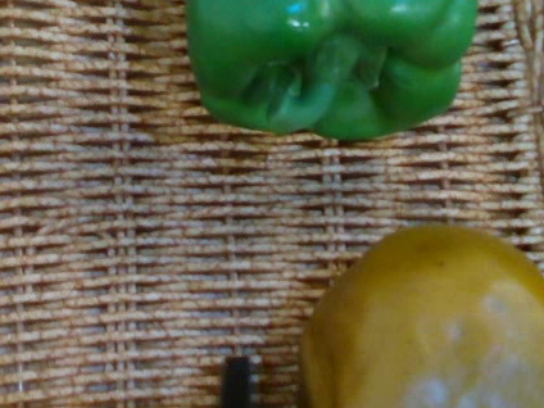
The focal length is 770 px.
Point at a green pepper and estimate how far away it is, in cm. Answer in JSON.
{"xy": [338, 40], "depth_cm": 16.9}
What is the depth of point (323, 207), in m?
0.22
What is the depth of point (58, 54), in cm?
22.2
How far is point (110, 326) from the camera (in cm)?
21.0
